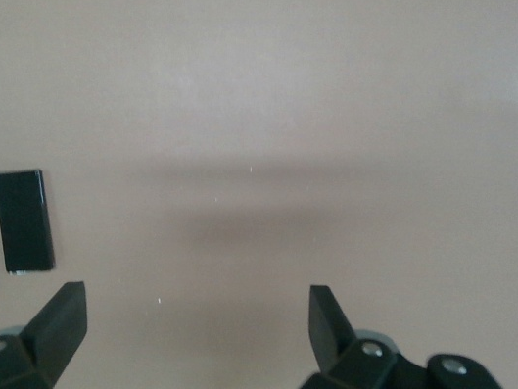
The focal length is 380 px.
the phone at 21,195 - width:
7.4 cm
depth of the phone at 21,195:
57.2 cm
the phone at 21,195 tip-to-tip length:
15.5 cm
